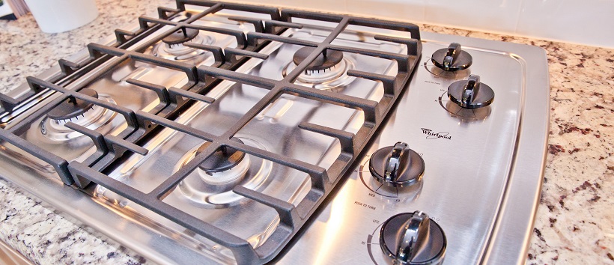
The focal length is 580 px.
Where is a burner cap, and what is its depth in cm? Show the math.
Location: (73, 106)
Endpoints: (50, 118), (97, 93)
Apparent span = sqrt((97 - 50)**2 + (118 - 93)**2) = 53 px
True span ~ 5.9 cm
Distance = focal length * true span / apparent span = 580 * 5.9 / 53 = 64.6 cm
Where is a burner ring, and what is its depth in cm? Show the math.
Location: (224, 180)
Endpoints: (175, 192), (272, 166)
Apparent span = sqrt((272 - 175)**2 + (192 - 166)**2) = 100 px
True span ~ 9.3 cm
Distance = focal length * true span / apparent span = 580 * 9.3 / 100 = 53.9 cm
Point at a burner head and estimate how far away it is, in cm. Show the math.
Location: (319, 61)
Endpoints: (292, 58), (342, 59)
Apparent span = sqrt((342 - 292)**2 + (59 - 58)**2) = 50 px
True span ~ 5.8 cm
Distance = focal length * true span / apparent span = 580 * 5.8 / 50 = 67.3 cm
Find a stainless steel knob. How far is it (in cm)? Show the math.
Location: (397, 165)
Endpoints: (369, 163), (424, 168)
Apparent span = sqrt((424 - 369)**2 + (168 - 163)**2) = 55 px
True span ~ 4.8 cm
Distance = focal length * true span / apparent span = 580 * 4.8 / 55 = 50.6 cm
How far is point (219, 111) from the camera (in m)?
0.635
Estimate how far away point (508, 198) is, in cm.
49.3
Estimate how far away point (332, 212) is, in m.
0.498
